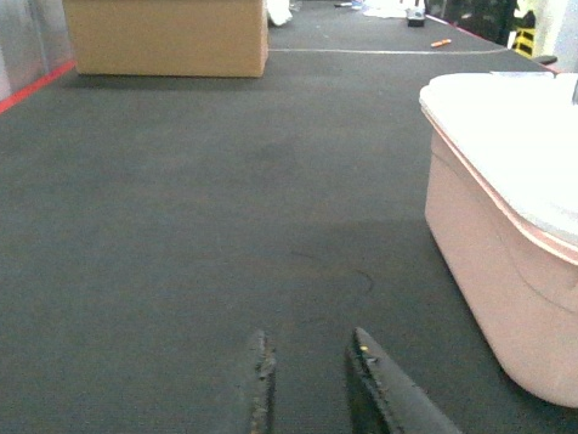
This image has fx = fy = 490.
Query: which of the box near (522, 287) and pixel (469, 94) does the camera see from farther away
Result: pixel (469, 94)
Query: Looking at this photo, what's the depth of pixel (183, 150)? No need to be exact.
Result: 77 cm
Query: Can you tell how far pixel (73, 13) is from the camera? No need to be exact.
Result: 110 cm
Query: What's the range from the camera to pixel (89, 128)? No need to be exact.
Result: 86 cm
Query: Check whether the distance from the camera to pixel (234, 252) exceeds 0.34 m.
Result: yes
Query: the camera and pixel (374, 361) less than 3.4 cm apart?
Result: no
